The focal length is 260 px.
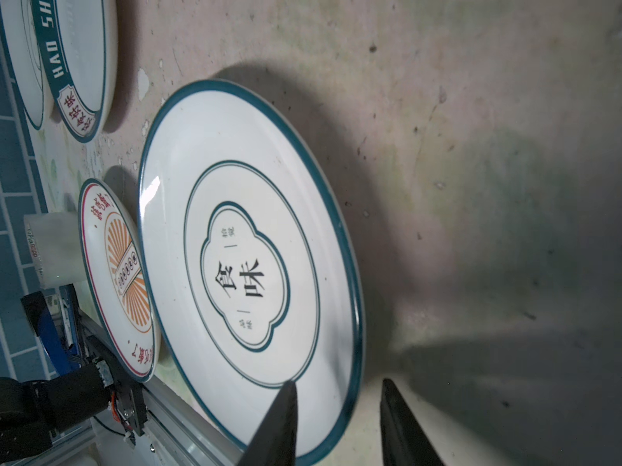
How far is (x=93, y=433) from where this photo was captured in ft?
2.02

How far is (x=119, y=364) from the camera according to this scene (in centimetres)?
35.5

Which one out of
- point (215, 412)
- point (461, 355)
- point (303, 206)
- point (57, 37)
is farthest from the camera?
point (57, 37)

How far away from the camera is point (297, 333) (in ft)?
0.40

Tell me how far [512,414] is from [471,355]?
0.064 ft

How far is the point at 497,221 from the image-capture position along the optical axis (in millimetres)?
71

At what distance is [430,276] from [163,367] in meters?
0.28

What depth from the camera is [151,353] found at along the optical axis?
0.25 metres

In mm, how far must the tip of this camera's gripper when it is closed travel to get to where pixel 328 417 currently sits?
20

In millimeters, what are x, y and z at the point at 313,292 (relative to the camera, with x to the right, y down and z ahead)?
(1, 24, 110)

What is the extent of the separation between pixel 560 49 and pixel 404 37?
0.04 m

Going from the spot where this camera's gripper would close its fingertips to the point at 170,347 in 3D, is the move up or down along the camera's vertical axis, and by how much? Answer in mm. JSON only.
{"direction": "down", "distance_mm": 24}

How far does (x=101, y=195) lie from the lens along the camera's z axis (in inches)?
10.36

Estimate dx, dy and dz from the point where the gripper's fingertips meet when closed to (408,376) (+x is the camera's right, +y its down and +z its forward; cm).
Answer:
(3.0, -0.3, 0.3)

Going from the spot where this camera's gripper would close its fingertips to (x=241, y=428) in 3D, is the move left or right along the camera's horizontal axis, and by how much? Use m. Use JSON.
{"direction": "left", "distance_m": 0.048}

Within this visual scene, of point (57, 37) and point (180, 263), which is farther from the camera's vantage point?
point (57, 37)

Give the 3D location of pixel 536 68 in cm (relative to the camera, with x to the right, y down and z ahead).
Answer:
(5.6, -3.8, 6.2)

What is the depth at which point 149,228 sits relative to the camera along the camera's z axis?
191 mm

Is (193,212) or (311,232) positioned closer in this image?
(311,232)

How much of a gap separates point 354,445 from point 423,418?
43 mm

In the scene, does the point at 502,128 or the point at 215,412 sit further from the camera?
the point at 215,412

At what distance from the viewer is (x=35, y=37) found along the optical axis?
0.28 m

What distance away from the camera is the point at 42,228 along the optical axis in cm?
35.9

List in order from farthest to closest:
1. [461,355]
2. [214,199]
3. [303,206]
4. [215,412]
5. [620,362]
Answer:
[215,412], [214,199], [303,206], [461,355], [620,362]

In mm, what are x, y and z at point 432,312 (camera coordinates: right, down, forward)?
(42, 26, 86)

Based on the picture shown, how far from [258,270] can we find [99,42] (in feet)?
0.73

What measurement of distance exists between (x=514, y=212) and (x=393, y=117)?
1.79 inches
